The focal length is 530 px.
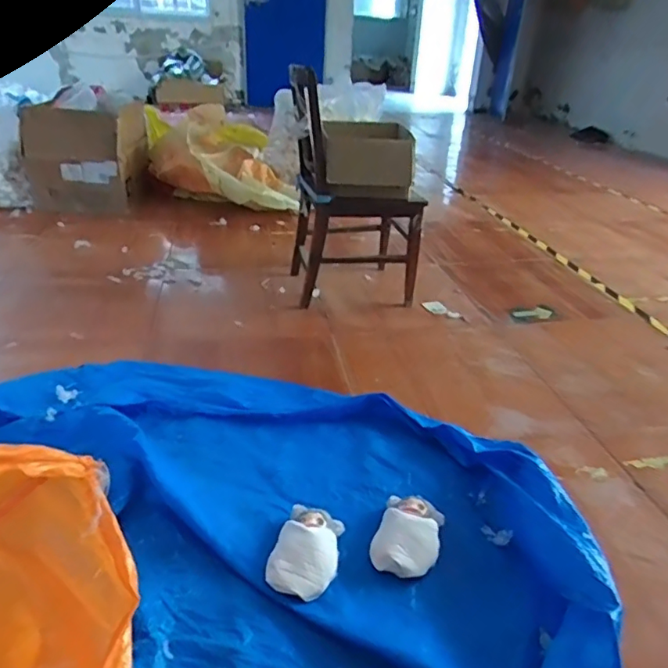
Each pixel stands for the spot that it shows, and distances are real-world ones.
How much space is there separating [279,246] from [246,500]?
4.794 ft

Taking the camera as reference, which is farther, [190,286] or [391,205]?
[190,286]

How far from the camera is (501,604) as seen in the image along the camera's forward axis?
966 mm

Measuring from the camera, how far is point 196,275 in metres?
2.00

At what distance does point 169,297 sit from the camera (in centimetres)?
201.5

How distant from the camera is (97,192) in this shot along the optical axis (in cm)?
245.5

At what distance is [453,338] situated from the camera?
1.76 metres

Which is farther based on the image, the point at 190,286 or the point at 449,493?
the point at 190,286

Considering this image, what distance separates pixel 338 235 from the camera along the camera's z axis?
2.33m

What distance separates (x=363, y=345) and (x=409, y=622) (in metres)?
0.85

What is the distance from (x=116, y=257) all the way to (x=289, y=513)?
4.809 feet

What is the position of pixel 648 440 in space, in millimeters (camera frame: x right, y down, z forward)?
(796, 270, 1352)

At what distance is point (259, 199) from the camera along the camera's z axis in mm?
2367

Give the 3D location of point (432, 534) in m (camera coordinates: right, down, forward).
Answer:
(0.192, 0.393, 1.046)

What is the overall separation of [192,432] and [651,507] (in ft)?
3.47

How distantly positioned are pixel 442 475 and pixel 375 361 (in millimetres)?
468

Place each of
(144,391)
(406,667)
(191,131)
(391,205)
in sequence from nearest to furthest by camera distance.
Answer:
1. (406,667)
2. (144,391)
3. (391,205)
4. (191,131)

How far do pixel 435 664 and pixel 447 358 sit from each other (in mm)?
960

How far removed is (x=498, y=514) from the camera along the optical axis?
109.7 centimetres

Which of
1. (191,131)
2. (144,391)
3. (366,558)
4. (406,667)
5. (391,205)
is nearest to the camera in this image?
(406,667)

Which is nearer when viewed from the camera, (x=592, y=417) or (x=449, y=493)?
(x=449, y=493)

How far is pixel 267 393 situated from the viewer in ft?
4.69

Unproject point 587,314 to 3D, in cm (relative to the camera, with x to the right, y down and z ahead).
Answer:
(90.9, -7.2, 191.9)
